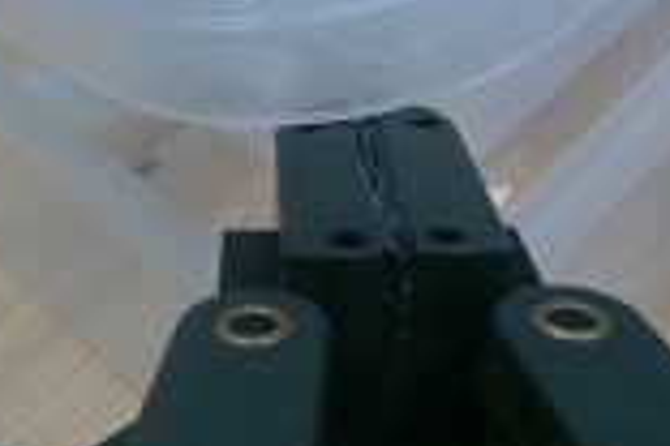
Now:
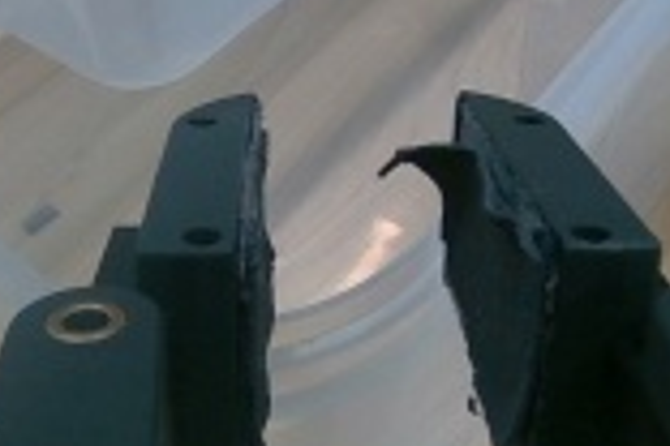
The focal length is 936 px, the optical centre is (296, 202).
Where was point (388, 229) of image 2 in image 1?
hidden
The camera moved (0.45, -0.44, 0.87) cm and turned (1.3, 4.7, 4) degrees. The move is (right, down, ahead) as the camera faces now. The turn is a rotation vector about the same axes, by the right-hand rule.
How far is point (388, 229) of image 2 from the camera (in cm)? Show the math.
Same point in image 1: hidden, so can't triangulate
Depth ≈ 25.2 cm
